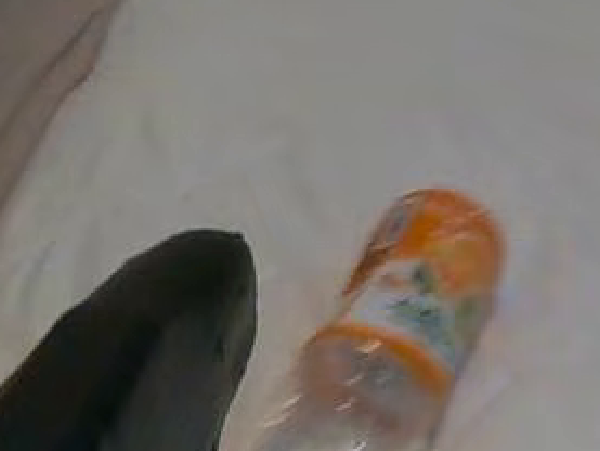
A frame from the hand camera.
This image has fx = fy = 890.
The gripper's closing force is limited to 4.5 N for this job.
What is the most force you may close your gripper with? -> I may close my gripper with at most 4.5 N.
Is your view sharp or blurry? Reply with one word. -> Blurry
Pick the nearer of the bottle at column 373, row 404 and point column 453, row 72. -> The bottle at column 373, row 404
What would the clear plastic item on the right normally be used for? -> It is normally used to hold a liquid, such as a drink.
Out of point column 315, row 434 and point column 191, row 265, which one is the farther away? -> Point column 315, row 434
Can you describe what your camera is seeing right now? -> A dark gripper finger is next to a clear plastic bottle with an orange, white and green label, lying on a pale surface.
